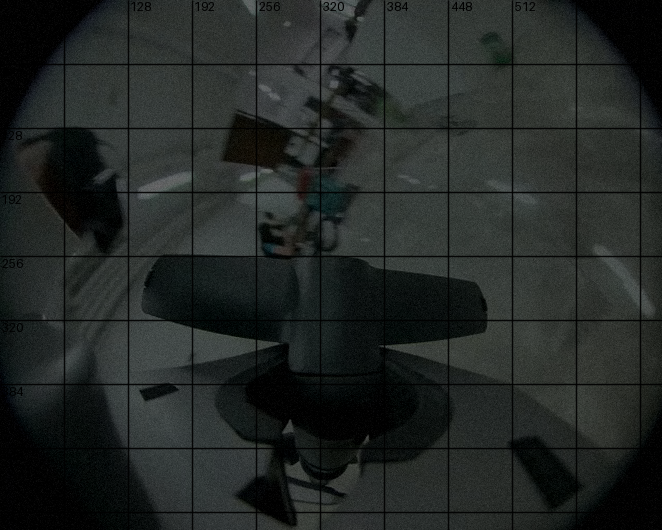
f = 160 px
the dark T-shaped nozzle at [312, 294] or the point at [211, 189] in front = dark T-shaped nozzle at [312, 294]
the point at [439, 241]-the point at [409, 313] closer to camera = point at [409, 313]
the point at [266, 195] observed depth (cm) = 483.2
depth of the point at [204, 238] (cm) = 298.5
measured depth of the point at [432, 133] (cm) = 49.6
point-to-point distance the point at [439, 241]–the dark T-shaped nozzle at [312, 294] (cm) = 39.6
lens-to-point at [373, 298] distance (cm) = 9.3
